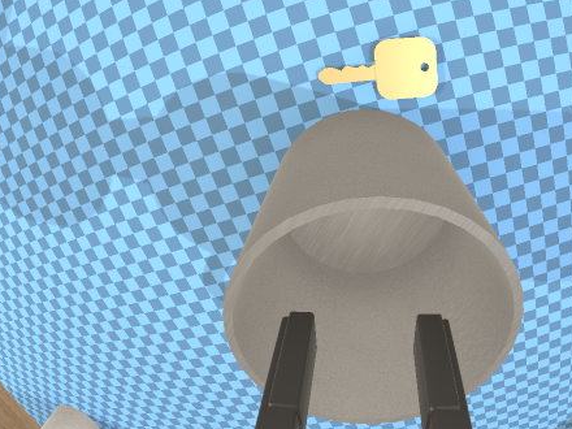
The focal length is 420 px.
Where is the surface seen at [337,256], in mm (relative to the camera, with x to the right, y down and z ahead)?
(26, 22, 214)

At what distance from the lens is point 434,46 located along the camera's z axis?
0.528 feet

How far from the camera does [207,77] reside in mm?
186

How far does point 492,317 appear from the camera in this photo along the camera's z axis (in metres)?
0.12

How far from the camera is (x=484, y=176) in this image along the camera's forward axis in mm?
187

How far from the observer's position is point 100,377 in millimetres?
302

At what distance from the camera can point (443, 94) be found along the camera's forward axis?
17.3cm

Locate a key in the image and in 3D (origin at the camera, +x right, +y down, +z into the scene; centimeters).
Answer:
(394, 69), at (4.6, -6.3, 16.9)

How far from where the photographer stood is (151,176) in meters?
0.21

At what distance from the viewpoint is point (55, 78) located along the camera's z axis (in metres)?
0.20

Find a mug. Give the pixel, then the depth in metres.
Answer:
(371, 267), 0.214 metres

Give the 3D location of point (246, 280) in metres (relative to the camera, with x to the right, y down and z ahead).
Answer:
(-0.013, 0.021, 0.136)
